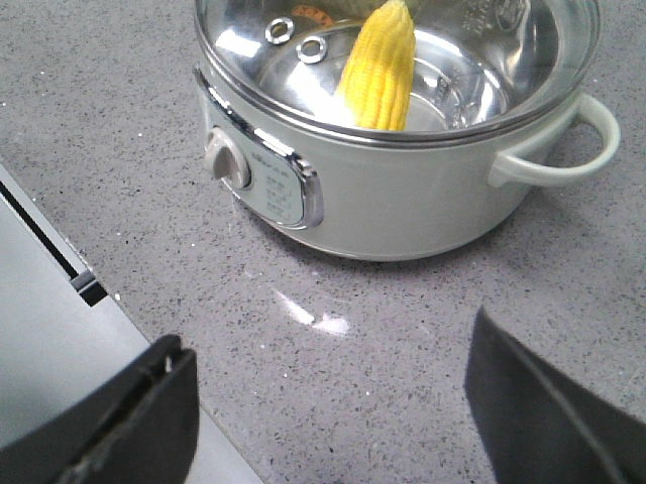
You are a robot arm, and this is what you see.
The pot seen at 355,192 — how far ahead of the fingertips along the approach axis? 15.9 cm
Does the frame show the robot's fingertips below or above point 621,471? above
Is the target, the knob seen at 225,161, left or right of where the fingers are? left
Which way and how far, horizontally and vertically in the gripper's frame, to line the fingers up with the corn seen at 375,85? right by 3.1 cm; up by 4.6 cm
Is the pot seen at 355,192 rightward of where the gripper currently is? yes
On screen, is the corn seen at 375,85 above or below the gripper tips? above
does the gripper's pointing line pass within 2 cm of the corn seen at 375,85 no
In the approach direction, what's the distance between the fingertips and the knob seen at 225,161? 19.4 cm
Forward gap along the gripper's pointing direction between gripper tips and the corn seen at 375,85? 23.4 cm
